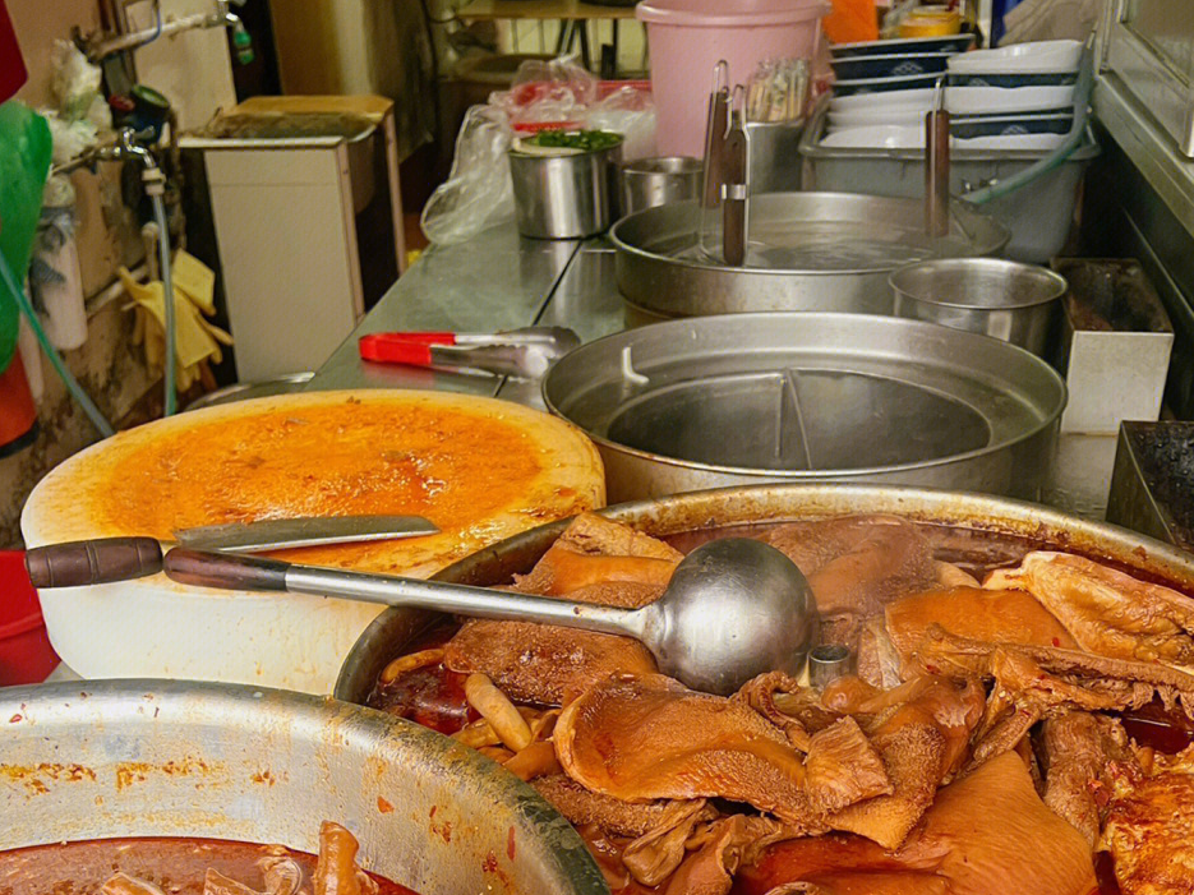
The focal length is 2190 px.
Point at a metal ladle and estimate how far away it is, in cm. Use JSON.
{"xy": [681, 626], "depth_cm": 131.9}
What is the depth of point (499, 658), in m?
1.35
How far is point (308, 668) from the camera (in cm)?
142.2
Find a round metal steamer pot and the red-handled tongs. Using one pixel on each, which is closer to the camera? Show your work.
Round metal steamer pot: at (811, 402), depth ≈ 171.8 cm
Red-handled tongs: at (474, 351), depth ≈ 198.4 cm
Depths: 171.8 < 198.4
Closer: round metal steamer pot
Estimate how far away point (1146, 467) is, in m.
1.50
